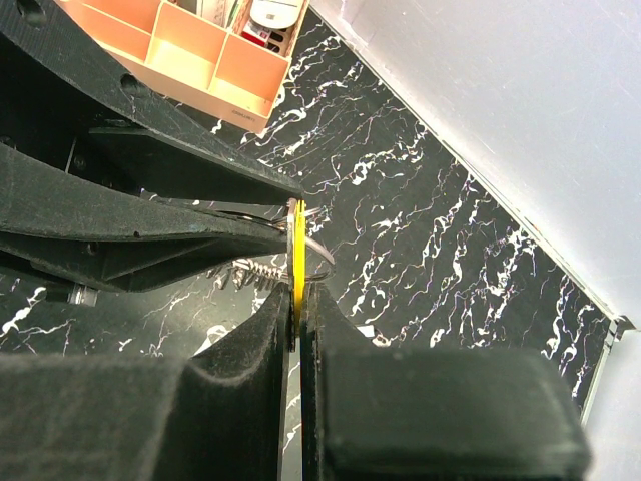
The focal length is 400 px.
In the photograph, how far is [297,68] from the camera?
0.621 meters

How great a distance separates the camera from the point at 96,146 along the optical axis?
147mm

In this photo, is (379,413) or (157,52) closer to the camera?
(379,413)

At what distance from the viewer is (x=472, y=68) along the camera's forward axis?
614 mm

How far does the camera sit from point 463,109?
2.190 feet

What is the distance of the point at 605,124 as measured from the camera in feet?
1.833

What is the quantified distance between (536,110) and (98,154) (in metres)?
0.636

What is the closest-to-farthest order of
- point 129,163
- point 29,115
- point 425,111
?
point 29,115 → point 129,163 → point 425,111

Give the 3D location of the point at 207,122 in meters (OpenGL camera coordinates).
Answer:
(-0.154, 0.165, -0.533)

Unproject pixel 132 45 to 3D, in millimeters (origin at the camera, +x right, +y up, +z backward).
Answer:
(-235, 248, -486)

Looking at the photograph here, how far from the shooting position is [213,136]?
0.154 meters

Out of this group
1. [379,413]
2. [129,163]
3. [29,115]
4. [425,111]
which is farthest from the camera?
[425,111]

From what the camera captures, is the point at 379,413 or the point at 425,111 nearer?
the point at 379,413

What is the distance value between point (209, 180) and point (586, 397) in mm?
748

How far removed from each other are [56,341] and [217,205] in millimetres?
227

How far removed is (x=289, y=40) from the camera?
0.620 m

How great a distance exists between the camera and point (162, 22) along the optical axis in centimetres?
47.8

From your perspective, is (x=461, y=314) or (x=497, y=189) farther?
(x=497, y=189)

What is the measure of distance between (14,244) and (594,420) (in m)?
0.830

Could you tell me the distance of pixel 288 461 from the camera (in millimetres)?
447

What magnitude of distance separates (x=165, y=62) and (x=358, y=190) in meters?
0.314

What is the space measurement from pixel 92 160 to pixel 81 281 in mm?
47

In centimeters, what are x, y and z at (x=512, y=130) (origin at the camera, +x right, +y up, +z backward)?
(31.5, 18.7, -64.4)
